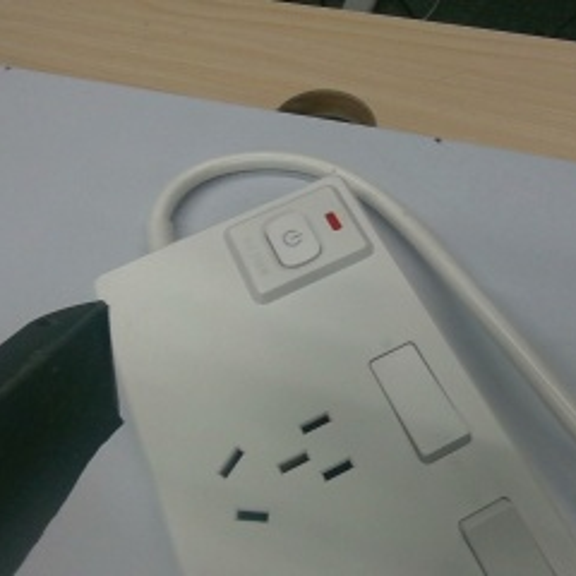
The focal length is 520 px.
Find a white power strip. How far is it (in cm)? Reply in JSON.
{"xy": [342, 469], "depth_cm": 12.7}
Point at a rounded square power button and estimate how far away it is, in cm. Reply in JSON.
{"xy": [291, 238], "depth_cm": 15.5}
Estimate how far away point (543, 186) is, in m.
0.189
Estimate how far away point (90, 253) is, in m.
0.192
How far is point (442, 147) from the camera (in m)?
0.200
